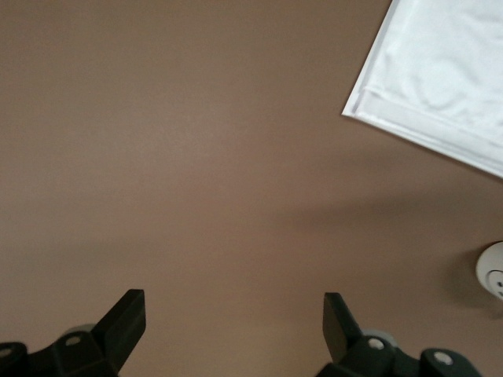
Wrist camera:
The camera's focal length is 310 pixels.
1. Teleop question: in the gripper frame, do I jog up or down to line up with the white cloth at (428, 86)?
Up.
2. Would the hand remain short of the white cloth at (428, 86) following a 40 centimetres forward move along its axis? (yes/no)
No.
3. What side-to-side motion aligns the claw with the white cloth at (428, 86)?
26.1 centimetres to the right.
